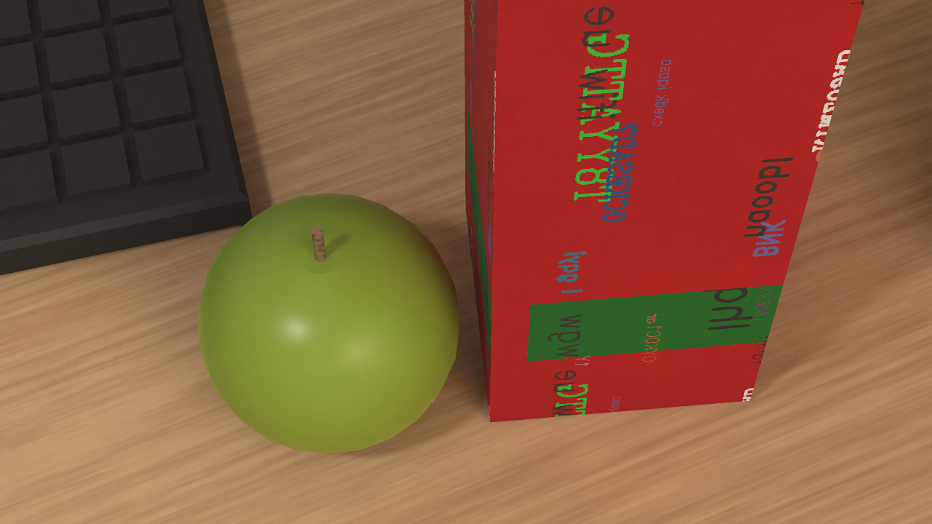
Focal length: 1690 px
1. camera to the spot at pixel column 828, row 418 distance pls
Measure in cm.
41.7 cm.
2. Compare the depth of the spot at pixel column 247, row 275 and the spot at pixel column 801, row 253. Which is farther?
The spot at pixel column 801, row 253.
3. What distance separates the spot at pixel column 29, row 331 from the camera? Measure in cm.
43.1 cm.
4. Find the depth of the spot at pixel column 376, row 326. Measure in cm.
37.2 cm.
5. What's the distance to the spot at pixel column 780, row 329 from the camera position? Measure in cm.
43.0 cm.
